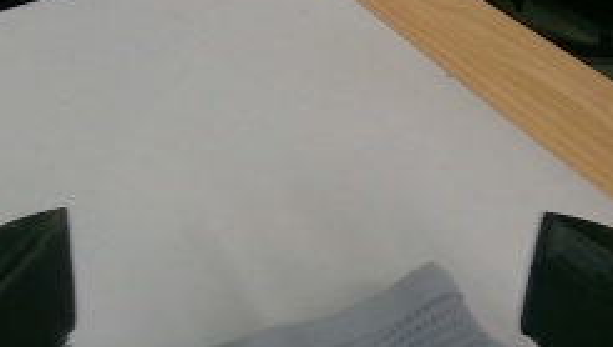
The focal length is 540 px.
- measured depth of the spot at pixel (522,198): 0.250m
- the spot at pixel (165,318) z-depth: 0.199m
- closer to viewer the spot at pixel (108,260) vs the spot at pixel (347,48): the spot at pixel (108,260)
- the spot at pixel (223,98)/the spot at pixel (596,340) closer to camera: the spot at pixel (596,340)
